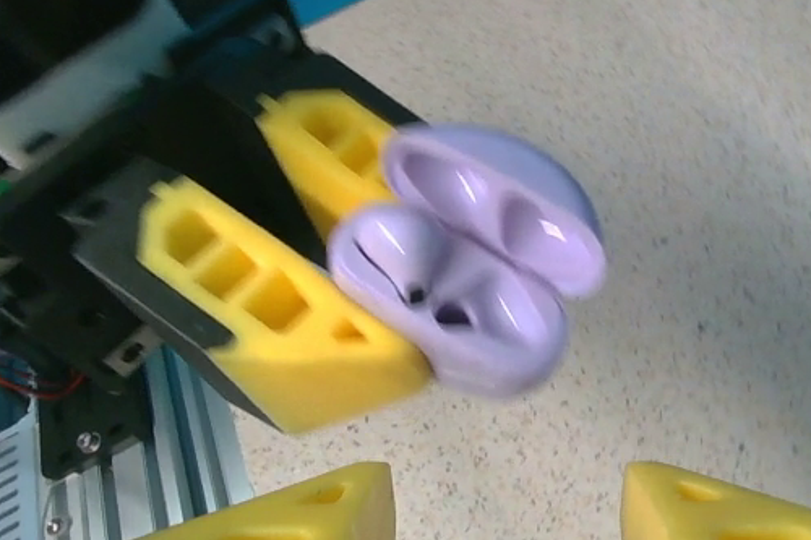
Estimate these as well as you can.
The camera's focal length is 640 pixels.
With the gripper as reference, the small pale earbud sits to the left.
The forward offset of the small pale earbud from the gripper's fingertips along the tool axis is 3.4 cm.
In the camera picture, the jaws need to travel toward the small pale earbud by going up.
